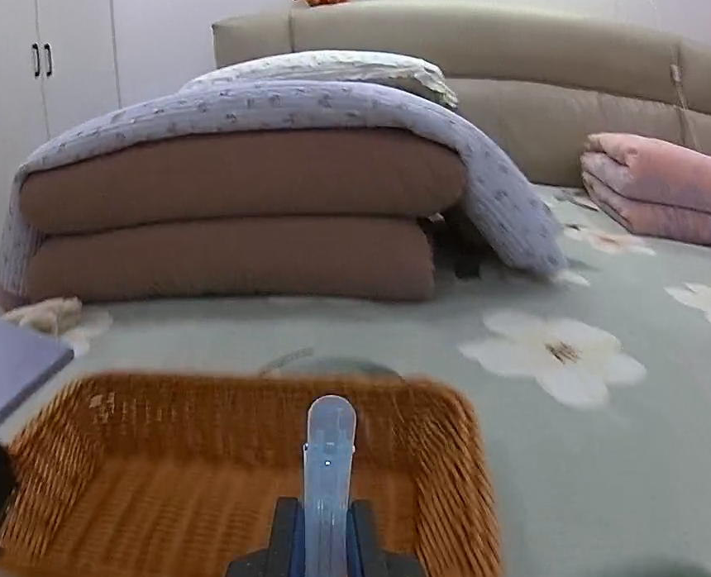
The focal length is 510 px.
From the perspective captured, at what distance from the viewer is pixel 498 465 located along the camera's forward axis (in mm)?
339

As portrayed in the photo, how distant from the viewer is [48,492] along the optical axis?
0.885 ft

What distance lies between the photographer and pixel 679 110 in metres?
1.442

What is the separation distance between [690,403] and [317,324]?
0.413 m

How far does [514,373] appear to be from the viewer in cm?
46.6

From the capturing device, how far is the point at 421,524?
27.2 centimetres

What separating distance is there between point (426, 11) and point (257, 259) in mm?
1301

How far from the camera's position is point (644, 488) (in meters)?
0.303

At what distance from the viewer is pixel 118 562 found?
0.244m

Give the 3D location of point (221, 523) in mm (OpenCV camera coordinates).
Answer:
(-81, 141, 278)

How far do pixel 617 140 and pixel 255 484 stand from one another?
1.256 m

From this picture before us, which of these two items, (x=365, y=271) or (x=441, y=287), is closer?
(x=365, y=271)

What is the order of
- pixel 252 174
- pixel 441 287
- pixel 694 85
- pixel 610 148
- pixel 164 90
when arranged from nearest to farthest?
pixel 252 174, pixel 441 287, pixel 610 148, pixel 694 85, pixel 164 90

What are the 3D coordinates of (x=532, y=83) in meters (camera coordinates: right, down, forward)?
(0.581, -0.701, 1.524)

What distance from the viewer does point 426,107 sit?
2.004ft

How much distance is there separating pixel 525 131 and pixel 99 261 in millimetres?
1354

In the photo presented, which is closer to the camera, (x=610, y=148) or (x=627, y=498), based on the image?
(x=627, y=498)

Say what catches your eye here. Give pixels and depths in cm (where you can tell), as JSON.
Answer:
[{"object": "pale blue clip", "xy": [331, 496]}, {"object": "basket", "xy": [178, 479], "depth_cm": 31.6}]
